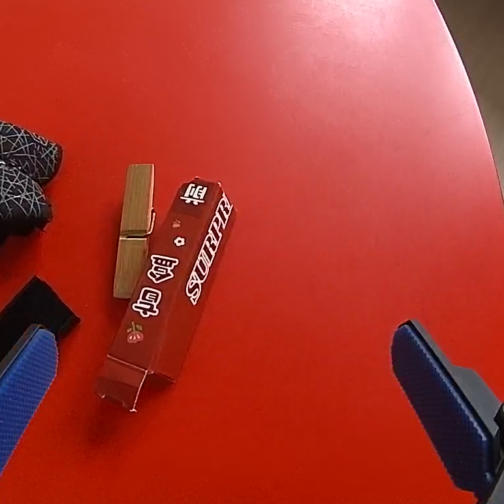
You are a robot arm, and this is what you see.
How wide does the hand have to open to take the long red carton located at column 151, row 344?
2.6 centimetres
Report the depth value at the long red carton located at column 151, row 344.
13.3 centimetres
